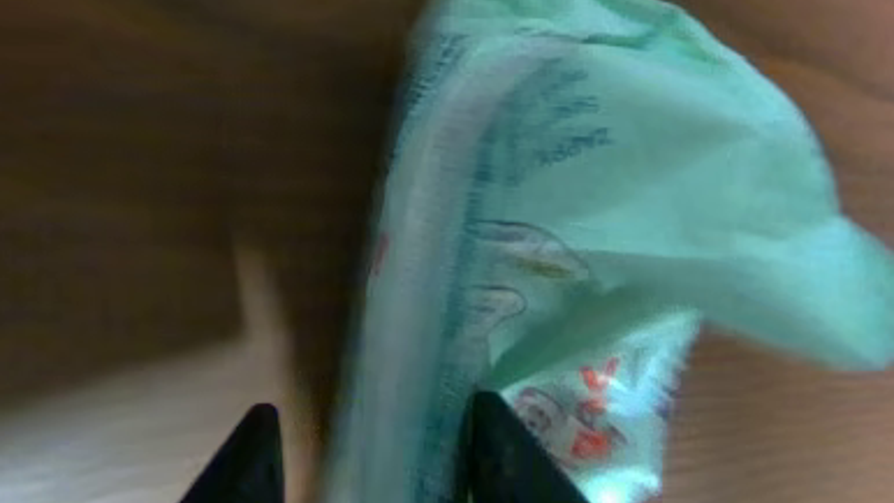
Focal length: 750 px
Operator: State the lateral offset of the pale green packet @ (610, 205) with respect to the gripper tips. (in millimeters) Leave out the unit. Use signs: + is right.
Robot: +40
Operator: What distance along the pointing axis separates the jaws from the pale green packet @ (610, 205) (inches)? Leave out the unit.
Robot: 1.4
